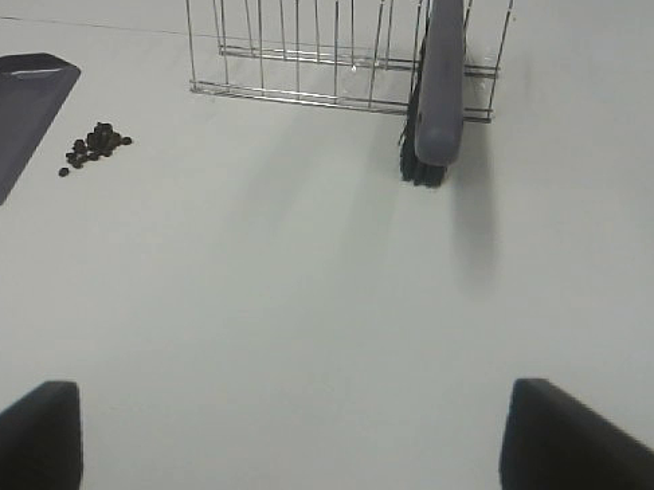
Question: How far back from the lens is the spot at pixel (x=43, y=287) (centimeters)?
Answer: 47.7 cm

Question: The coffee bean at (x=97, y=144) or the rack at (x=293, y=46): which one is nearer the camera?
Answer: the coffee bean

Question: What's the z-distance of the brush at (x=442, y=69) from the camera (centimeters)?
Answer: 47.4 cm

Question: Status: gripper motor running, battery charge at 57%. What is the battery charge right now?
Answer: 57%

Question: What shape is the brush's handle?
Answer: It is long and straight with a rounded end.

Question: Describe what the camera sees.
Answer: A white surface has a metal wire rack at the top, with a grey-handled, dark-bristled brush by it. To the left is a small pile of dark bean-like pieces, next to part of a dark flat object. Two dark gripper fingers show at the bottom corners.

